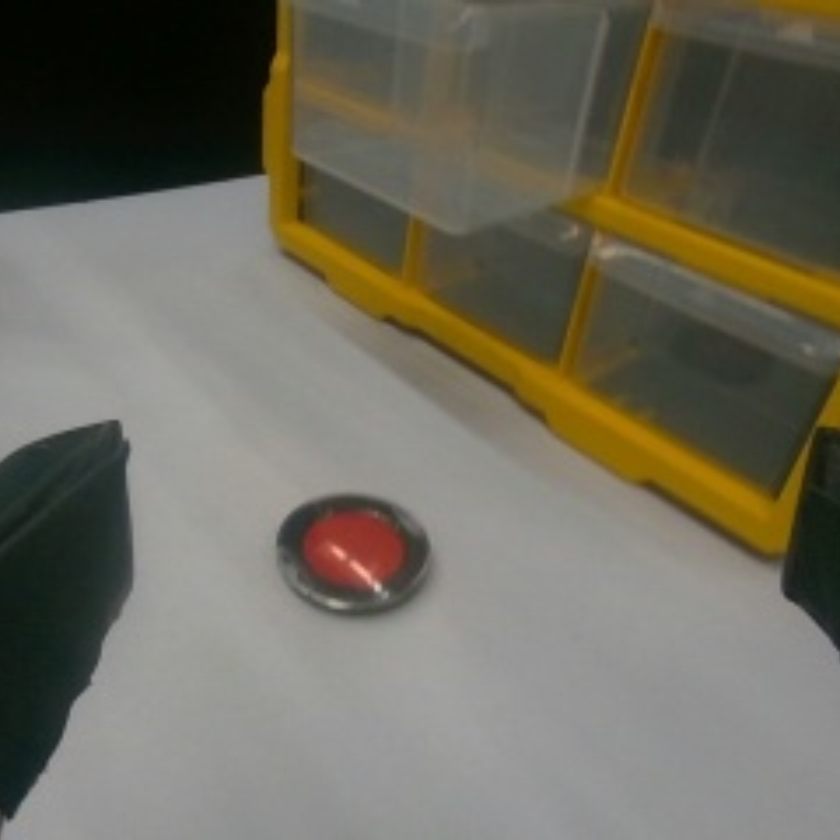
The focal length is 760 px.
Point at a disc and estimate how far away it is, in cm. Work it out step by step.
Position in the image: (351, 554)
Opposite edges: (281, 554), (428, 554)
Size in the image = 428 - 281 = 147 px
Physical size: about 5.8 cm
Depth = focal length * physical size / size in the image = 760 * 5.8 / 147 = 30.0 cm
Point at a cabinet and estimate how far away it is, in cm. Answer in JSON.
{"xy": [705, 225], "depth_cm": 30.6}
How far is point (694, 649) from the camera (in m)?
0.286
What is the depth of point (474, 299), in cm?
42.6
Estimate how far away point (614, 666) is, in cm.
27.6
